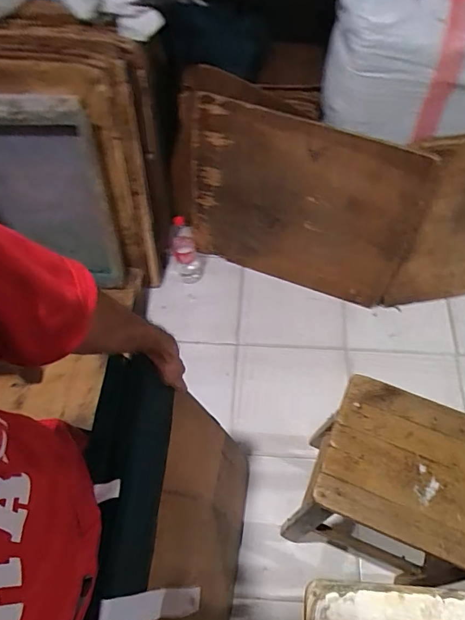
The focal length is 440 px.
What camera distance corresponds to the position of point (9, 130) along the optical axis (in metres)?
1.29

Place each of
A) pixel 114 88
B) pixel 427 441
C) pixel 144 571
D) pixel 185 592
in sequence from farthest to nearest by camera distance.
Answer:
pixel 114 88 → pixel 427 441 → pixel 185 592 → pixel 144 571

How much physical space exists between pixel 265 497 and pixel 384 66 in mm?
1269

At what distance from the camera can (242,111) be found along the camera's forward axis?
142.2cm

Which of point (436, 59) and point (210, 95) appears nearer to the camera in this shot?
point (436, 59)

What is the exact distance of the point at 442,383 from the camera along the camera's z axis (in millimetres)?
1532

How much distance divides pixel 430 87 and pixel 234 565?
1427 millimetres

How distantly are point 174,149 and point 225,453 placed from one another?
1.13 meters

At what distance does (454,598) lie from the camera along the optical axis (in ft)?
1.81

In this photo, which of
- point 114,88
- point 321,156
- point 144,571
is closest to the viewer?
point 144,571

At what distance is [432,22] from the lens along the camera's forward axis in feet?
3.54

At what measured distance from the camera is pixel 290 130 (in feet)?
4.61

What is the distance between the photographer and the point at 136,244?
158.8 centimetres

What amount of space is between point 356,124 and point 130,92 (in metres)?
0.66

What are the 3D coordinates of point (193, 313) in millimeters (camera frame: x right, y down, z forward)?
(-151, 15, 1697)

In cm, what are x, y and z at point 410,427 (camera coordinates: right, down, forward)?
(36.9, 24.3, 88.0)

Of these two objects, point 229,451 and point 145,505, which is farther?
point 229,451

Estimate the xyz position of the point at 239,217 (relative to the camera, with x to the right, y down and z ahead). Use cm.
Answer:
(2.9, -34.9, 168.1)

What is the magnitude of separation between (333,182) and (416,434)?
2.948 feet

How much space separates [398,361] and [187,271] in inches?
34.89

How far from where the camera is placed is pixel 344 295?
1.70m

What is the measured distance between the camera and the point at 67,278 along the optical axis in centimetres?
44.2

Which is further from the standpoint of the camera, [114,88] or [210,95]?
[210,95]
